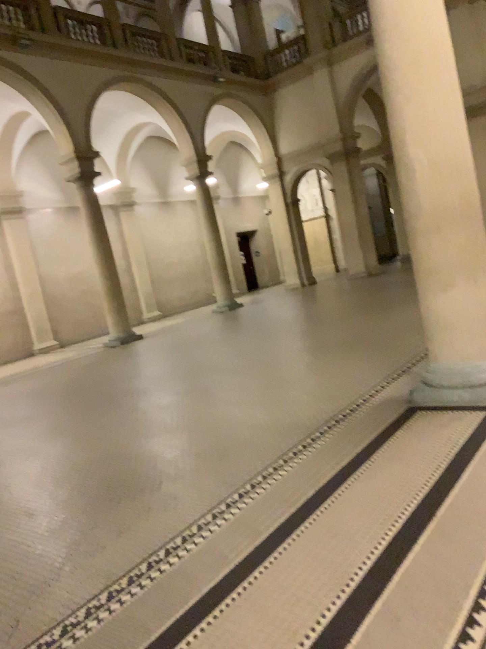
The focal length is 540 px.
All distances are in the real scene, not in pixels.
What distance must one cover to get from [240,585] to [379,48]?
3.63m

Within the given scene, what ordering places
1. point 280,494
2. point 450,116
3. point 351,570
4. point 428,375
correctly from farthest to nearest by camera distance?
point 428,375 → point 450,116 → point 280,494 → point 351,570

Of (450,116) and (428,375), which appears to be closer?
(450,116)

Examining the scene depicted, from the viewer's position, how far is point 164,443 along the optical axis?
451cm

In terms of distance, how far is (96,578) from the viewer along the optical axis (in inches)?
105

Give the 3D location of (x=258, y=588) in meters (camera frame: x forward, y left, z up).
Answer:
(2.29, -0.07, -1.15)

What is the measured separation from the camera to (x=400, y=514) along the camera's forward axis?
2.61 metres

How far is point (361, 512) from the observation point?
8.93 ft

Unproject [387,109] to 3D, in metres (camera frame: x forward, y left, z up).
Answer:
(4.03, -1.09, 1.56)

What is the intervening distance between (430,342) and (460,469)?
1364 millimetres

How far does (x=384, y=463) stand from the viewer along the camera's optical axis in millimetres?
3225

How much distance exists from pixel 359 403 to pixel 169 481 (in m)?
1.77

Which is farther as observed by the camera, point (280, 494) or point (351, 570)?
point (280, 494)

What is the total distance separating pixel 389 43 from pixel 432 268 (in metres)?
1.66

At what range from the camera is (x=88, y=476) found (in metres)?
4.13

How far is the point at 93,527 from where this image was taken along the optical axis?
3.24m

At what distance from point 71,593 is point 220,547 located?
74 centimetres

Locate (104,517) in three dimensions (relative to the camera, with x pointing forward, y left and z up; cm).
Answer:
(336, 86, -125)

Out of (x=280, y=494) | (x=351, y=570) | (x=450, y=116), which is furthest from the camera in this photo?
(x=450, y=116)

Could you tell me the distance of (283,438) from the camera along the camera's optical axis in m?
4.05

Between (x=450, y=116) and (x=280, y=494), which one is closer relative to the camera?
(x=280, y=494)

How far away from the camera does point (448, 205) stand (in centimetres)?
390

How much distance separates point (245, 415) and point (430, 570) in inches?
106
